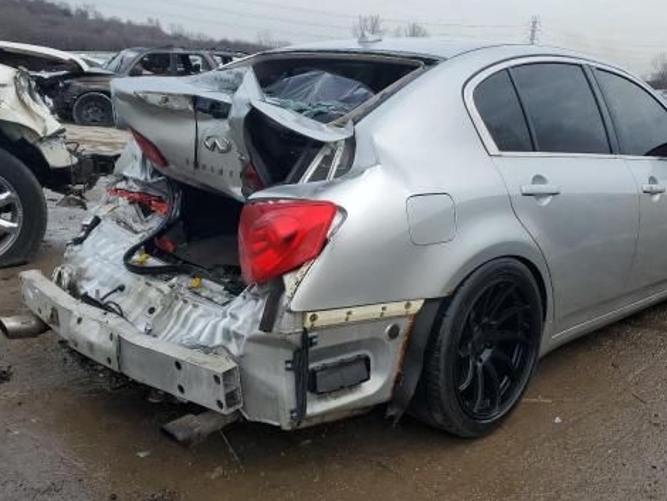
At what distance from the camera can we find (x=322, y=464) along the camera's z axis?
2.82m

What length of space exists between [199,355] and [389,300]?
2.19ft

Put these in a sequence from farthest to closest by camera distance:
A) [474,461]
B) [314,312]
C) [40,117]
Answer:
[40,117], [474,461], [314,312]

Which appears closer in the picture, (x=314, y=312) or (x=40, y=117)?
(x=314, y=312)

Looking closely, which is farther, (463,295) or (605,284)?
(605,284)

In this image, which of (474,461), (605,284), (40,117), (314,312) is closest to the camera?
(314,312)

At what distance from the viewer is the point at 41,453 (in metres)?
2.86

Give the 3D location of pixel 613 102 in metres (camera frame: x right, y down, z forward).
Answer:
(1.48, -0.78, 3.76)

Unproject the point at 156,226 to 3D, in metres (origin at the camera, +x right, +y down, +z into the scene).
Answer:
(-0.80, -0.11, 3.34)

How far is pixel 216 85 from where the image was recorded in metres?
3.20

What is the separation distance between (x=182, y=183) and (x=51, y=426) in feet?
3.83

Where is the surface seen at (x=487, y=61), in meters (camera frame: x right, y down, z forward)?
(0.67, -0.82, 3.14)

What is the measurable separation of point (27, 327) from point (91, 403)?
17.1 inches

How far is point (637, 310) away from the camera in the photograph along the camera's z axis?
4018 millimetres

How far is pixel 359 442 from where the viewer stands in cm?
298

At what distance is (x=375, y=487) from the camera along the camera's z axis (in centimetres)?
268

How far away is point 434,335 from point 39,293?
165 centimetres

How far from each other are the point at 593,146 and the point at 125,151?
2.36m

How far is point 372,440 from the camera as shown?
299 cm

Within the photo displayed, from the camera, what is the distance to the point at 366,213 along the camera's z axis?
7.91ft

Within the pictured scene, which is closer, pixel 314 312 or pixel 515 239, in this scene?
pixel 314 312

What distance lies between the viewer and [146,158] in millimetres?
3294

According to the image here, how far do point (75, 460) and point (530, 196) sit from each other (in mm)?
2072
